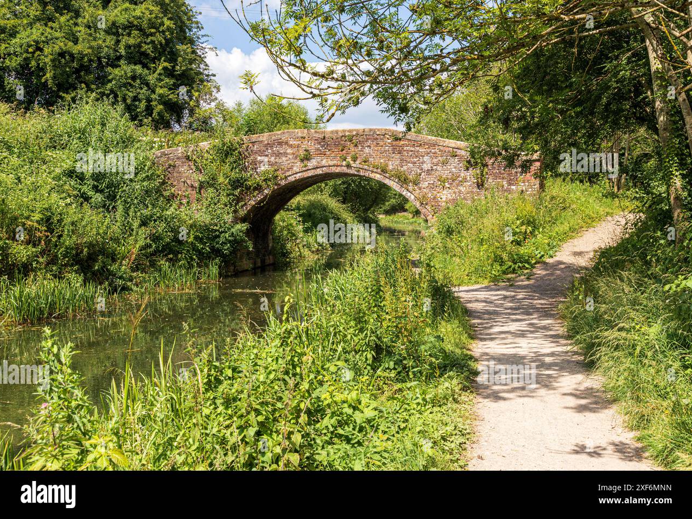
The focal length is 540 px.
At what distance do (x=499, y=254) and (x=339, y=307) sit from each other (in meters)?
6.55

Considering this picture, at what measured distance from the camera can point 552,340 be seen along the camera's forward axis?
6.66 metres

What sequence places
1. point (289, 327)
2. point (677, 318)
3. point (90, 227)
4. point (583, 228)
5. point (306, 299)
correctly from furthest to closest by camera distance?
point (583, 228) → point (90, 227) → point (306, 299) → point (677, 318) → point (289, 327)

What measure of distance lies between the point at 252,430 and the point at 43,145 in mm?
15144

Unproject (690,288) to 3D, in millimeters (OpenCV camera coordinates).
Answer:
(3003, 253, 4686)

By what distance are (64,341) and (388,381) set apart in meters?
6.30

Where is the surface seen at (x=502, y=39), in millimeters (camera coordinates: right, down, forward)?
(1466, -2059, 5046)

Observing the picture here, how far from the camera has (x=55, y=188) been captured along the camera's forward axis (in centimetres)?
1331

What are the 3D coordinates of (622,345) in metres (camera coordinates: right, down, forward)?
(2.63, 0.82, 5.13)

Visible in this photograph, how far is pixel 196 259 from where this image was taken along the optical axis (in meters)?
15.5

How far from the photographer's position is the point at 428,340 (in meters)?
5.62

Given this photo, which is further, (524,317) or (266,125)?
(266,125)

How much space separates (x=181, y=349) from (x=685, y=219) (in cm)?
722

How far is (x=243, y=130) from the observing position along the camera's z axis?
18189 mm

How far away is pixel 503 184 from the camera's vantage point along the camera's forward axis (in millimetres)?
15467

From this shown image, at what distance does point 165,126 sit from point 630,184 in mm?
21461

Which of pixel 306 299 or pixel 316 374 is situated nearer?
pixel 316 374

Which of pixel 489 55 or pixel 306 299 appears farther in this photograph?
pixel 306 299

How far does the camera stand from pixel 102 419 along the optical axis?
4.04 meters

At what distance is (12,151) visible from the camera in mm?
14043

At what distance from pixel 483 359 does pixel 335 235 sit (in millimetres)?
21862

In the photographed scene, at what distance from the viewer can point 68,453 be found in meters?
2.75

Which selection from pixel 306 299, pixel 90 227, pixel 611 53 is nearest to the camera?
pixel 611 53
